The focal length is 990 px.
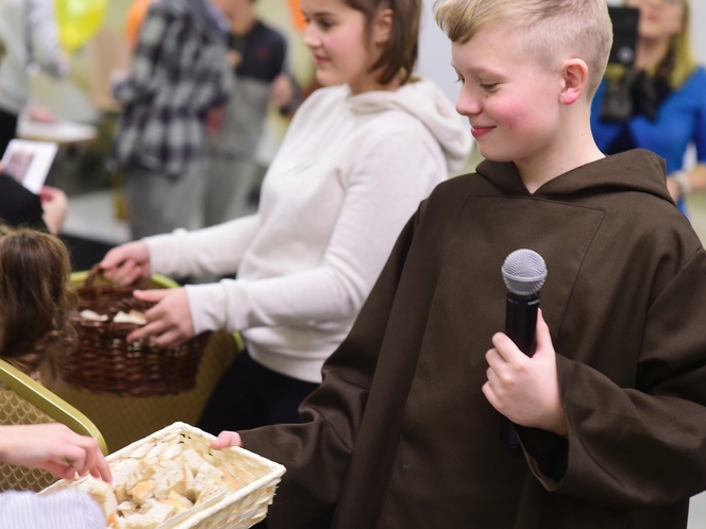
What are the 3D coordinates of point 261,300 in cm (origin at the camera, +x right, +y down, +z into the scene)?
(-21, 8, 228)

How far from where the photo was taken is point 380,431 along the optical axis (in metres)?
1.75

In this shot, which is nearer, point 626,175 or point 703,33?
point 626,175

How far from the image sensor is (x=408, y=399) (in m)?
1.69

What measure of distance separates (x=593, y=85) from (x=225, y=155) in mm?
4427

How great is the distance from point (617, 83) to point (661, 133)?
0.87 feet

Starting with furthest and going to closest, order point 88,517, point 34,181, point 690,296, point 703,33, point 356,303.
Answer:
point 703,33
point 34,181
point 356,303
point 690,296
point 88,517

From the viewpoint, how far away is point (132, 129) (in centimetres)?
493

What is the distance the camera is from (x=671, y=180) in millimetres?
3815

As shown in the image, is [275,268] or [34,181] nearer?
[275,268]

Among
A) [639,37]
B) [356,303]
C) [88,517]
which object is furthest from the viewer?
[639,37]

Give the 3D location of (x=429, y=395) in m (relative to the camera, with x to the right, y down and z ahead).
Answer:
(0.13, 0.22, 1.66)

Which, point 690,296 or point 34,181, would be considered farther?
point 34,181

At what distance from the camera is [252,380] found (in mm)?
2465

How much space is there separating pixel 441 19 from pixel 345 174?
0.71m

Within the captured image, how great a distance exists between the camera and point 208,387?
2666 millimetres

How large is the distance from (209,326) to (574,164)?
1035mm

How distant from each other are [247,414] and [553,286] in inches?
44.3

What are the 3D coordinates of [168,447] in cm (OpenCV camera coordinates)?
(-31, 31, 165)

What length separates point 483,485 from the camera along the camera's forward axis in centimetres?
161

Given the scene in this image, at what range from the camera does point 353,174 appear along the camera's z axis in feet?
7.35

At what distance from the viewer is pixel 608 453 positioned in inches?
56.9

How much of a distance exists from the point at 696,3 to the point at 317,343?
3427 mm
